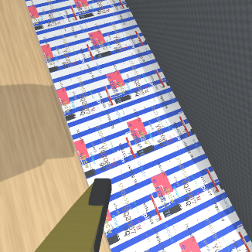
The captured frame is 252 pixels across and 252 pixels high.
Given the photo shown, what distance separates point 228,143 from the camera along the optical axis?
2.379 feet

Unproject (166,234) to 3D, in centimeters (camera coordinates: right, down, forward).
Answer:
(12.2, 31.6, 82.0)

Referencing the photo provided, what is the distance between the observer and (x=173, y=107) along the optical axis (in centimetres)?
96.7

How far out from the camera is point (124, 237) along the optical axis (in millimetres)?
818

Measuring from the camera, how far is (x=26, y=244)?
0.17m

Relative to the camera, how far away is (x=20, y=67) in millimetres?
210

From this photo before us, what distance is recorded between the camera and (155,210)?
844 millimetres

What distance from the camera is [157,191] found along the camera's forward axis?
863mm

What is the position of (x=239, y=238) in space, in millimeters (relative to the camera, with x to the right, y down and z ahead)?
(341, 336, 817)

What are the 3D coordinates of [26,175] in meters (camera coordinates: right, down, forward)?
(-0.061, 0.031, 0.182)

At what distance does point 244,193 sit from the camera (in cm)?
74.2

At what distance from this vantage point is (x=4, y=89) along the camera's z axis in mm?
204
